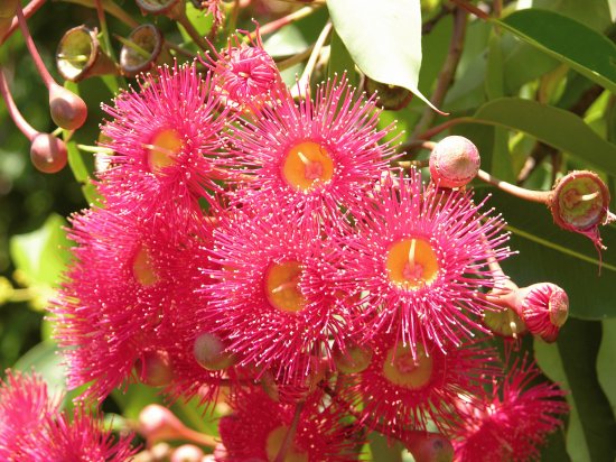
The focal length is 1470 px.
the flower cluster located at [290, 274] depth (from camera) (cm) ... 35
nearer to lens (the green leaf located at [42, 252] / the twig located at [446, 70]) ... twig
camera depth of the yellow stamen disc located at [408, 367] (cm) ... 36
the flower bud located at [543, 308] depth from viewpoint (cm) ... 34
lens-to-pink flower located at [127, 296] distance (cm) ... 37
